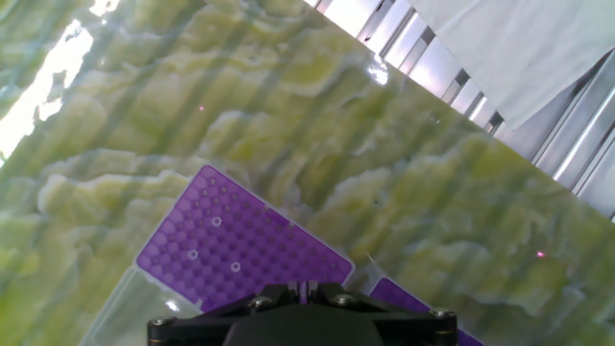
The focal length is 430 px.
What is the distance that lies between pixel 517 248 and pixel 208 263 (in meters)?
0.230

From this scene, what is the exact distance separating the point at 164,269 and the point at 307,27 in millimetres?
201

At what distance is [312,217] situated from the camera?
330 mm

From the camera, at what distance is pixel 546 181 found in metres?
0.333

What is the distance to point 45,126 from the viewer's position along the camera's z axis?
0.325 metres

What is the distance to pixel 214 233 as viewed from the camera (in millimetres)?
283

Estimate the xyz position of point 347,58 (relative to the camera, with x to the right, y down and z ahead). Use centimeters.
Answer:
(2.8, -8.5, 32.9)

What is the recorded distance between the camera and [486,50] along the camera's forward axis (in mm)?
332

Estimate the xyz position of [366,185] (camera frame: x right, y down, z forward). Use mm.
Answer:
(43, 12, 331)

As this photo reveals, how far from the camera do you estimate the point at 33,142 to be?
0.325 metres

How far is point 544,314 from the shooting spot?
0.334 m

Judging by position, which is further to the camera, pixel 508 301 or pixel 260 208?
pixel 508 301

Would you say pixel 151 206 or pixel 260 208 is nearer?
pixel 260 208

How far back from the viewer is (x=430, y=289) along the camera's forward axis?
1.090ft

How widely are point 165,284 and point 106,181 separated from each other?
0.098 m

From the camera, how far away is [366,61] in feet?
1.082

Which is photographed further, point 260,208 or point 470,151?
point 470,151

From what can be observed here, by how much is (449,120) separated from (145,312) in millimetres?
271

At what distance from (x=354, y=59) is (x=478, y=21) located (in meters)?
0.098

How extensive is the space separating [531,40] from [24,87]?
1.259ft

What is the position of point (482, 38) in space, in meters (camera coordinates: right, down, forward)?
(0.131, -0.099, 0.332)
